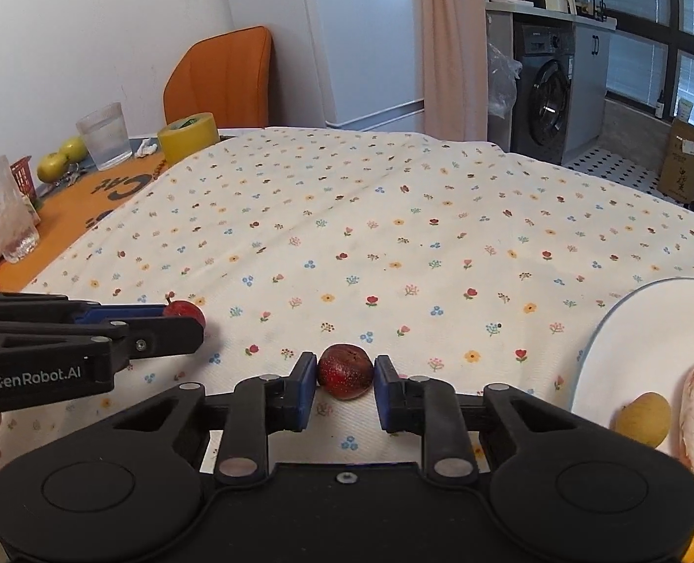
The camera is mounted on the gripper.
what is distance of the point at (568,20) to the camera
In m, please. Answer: 1.125 meters.
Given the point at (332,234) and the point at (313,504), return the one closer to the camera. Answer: The point at (313,504).
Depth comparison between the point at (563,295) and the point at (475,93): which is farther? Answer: The point at (475,93).
